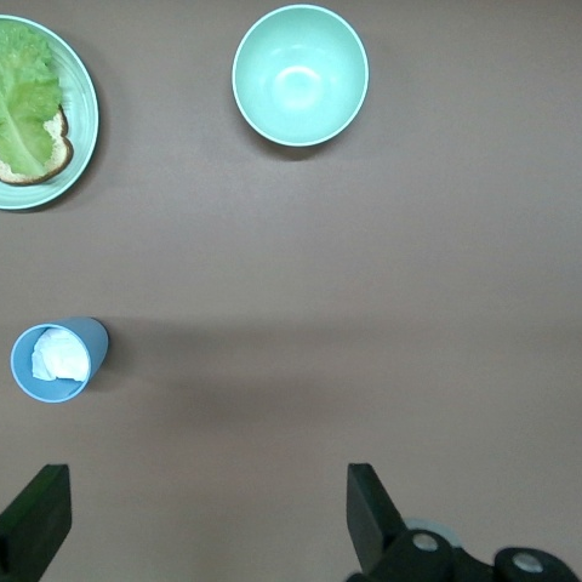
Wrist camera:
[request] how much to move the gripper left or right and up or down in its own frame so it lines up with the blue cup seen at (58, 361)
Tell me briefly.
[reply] Move 184mm to the left and 37mm down.
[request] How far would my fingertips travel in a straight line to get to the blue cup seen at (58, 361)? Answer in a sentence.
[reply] Measured at the fingertips, my distance to the blue cup seen at (58, 361) is 382mm.
